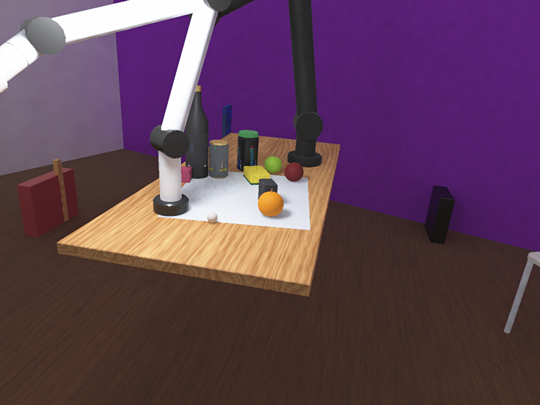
The range from the camera to the sponge @ 255,174 is 1.33 m.
The can @ 219,158 is at a depth of 1.35 m.
Point 266,144 is farther from the camera than the ball @ 293,172 by 0.55 m.
The image puts the jar @ 247,149 at a depth of 1.44 m.
